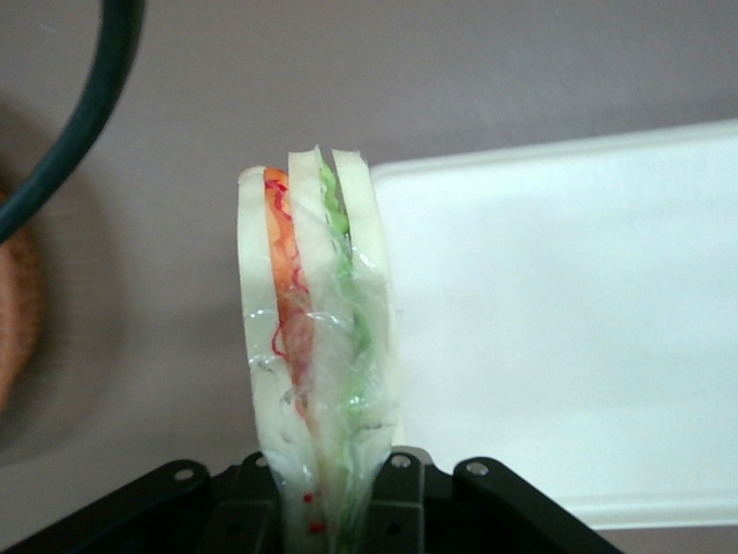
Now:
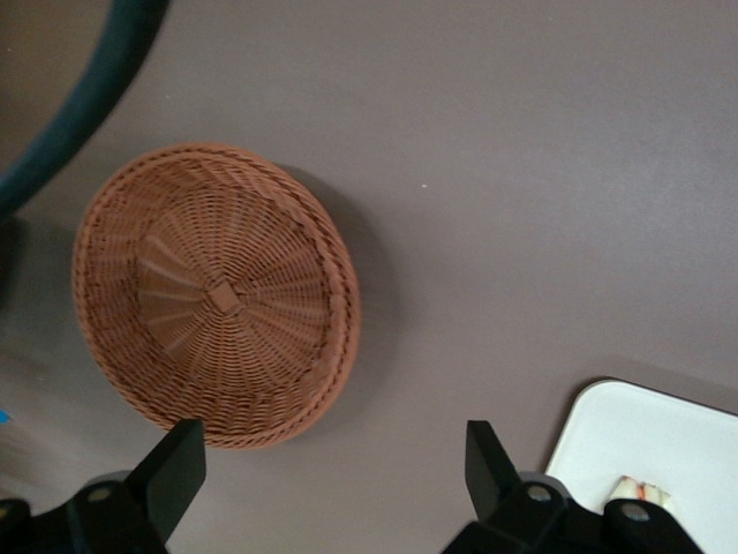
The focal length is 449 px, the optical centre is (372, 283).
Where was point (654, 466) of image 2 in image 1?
[483, 269]
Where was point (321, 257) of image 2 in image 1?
out of view
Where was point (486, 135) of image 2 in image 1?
out of view
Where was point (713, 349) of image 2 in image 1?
[471, 80]
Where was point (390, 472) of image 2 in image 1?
[186, 432]
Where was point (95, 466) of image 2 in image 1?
out of view
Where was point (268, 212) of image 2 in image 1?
out of view
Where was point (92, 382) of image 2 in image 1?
out of view
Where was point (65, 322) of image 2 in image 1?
out of view
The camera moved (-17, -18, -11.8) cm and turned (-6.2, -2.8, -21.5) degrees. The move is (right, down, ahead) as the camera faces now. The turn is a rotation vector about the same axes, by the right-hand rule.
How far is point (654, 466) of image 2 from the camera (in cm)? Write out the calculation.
In image 1: (483, 269)
Lens distortion: small
Without the rotation = (483, 269) rotated by (6.2, 2.8, 21.5) degrees = (513, 267)
Parallax in y = 267 - 466 = -199 px
Pixels from centre = 267 - 283 = -16 px
Depth = (focal length * move down - pixels from centre * move ahead) / parallax = (449 * (-18) - (-16) * (-11.8)) / (-199) = (-8082 - 188.8) / (-199) = -8270.8 / (-199) = 41.6 cm
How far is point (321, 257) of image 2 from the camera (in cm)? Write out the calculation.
In image 1: out of view, so can't triangulate
Depth: about 42.6 cm
